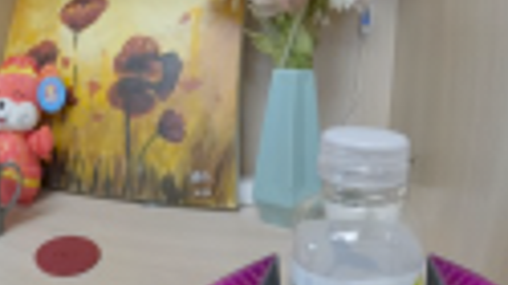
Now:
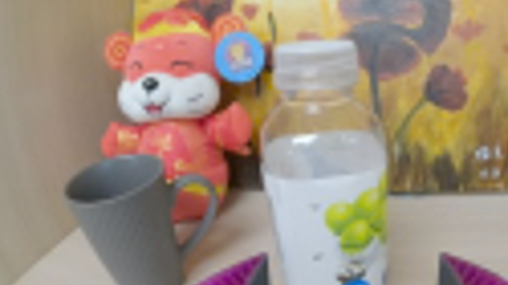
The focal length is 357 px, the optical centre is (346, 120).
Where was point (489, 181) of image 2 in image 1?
[202, 198]
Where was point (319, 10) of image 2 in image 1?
[102, 65]
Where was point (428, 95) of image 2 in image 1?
[159, 131]
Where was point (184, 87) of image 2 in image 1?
[18, 109]
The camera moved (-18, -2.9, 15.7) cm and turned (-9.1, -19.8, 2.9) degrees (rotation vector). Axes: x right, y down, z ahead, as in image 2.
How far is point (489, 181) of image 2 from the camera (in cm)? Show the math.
Same point in image 1: (202, 198)
Lens distortion: too large to triangulate
Estimated depth ~ 35.8 cm
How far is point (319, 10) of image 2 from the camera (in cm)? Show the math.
Same point in image 1: (102, 65)
Lens distortion: too large to triangulate
Estimated depth ~ 37.0 cm
